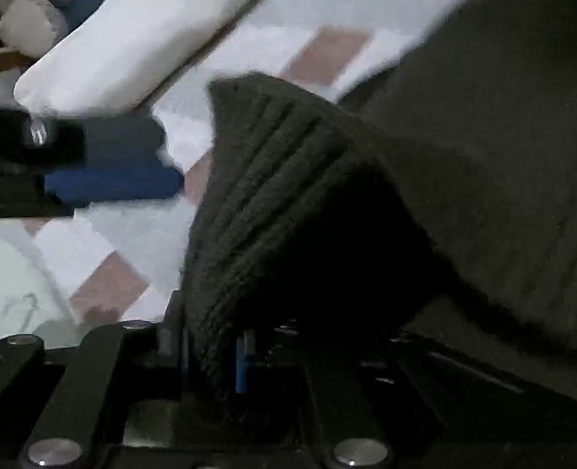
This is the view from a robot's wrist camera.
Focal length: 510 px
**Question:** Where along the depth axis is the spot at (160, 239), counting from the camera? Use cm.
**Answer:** 36.5 centimetres.

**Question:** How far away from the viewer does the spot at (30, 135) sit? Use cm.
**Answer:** 14.0 centimetres.

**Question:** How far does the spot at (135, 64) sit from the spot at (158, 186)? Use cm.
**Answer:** 34.1 centimetres.

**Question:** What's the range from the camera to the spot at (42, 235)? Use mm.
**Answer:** 458 millimetres.

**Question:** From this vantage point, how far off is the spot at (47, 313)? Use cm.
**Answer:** 36.5 centimetres.

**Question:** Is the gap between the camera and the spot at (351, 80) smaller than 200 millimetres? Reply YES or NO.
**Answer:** NO.

